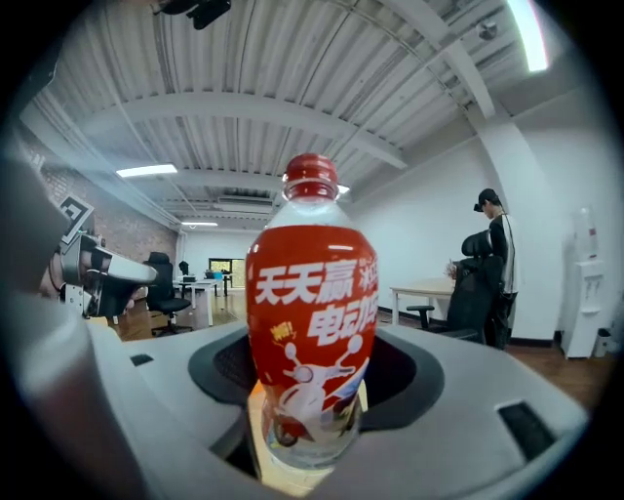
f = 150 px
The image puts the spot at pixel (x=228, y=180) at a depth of 2.45 m.
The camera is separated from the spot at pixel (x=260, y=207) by 3.55 m.
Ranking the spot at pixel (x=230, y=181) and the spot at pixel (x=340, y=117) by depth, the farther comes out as the spot at pixel (x=230, y=181).
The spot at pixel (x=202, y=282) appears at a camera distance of 2.02 m.
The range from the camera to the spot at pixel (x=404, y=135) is 1.69 m.
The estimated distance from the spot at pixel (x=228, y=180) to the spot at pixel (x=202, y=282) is 1.92 m.
